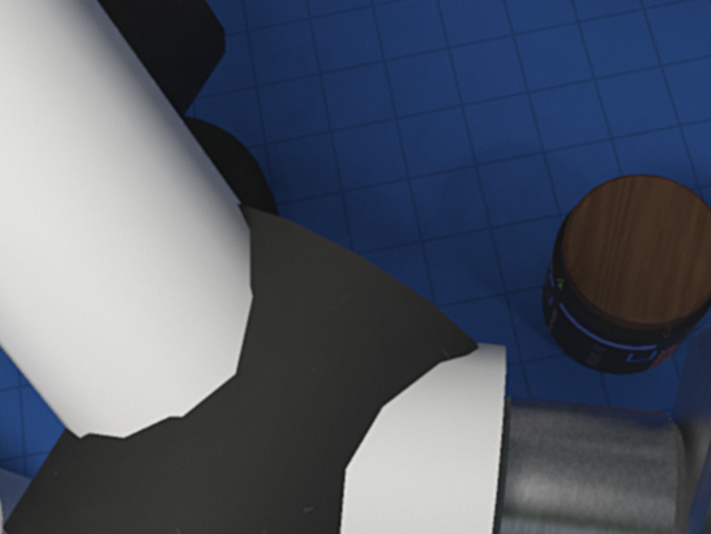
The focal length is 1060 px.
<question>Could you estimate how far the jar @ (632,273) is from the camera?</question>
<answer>roughly 47.7 cm</answer>
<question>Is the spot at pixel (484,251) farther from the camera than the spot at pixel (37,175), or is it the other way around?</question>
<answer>the spot at pixel (484,251)</answer>
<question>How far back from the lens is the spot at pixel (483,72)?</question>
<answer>roughly 62.3 cm</answer>
